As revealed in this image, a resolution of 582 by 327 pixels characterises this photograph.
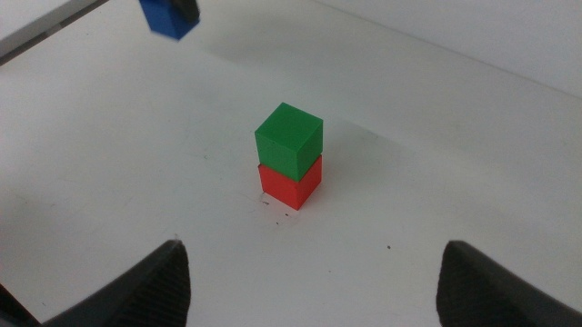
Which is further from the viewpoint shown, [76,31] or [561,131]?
[76,31]

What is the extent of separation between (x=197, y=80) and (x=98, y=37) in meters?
0.205

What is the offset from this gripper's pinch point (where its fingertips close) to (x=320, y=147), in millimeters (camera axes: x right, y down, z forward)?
(24, -48, 318)

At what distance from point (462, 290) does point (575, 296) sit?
39.4 centimetres

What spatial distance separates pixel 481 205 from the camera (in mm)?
468

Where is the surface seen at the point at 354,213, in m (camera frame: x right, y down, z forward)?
(0.071, 0.057, 0.467)

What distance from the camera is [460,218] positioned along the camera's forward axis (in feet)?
1.507

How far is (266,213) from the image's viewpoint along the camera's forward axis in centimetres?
47.0

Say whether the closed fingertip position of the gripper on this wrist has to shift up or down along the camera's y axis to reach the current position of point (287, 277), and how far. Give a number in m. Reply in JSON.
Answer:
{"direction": "down", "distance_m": 0.087}

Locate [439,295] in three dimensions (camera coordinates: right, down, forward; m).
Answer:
(0.042, 0.038, 0.118)

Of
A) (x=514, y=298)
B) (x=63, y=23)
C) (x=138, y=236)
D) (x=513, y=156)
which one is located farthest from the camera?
(x=63, y=23)

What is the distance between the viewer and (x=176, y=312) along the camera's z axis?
108mm

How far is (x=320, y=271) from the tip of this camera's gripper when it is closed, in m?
0.321

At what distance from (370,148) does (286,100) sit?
0.138 meters

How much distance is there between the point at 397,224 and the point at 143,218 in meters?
0.288

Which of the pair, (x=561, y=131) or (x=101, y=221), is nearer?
(x=101, y=221)

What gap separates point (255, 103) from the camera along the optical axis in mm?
573

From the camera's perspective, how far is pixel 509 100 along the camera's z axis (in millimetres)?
562

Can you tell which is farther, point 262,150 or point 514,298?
point 262,150

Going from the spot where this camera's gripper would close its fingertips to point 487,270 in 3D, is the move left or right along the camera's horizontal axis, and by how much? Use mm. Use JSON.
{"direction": "right", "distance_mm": 39}

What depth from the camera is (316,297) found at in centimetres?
41.2

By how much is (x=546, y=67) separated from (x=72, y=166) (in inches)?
24.66

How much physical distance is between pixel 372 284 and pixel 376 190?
0.114 m

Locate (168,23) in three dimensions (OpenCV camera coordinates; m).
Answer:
(-0.171, -0.195, 0.577)

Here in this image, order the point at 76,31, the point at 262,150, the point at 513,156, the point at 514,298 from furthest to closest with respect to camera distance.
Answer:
1. the point at 76,31
2. the point at 513,156
3. the point at 262,150
4. the point at 514,298

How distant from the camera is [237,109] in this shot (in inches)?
22.31

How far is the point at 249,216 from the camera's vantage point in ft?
1.535
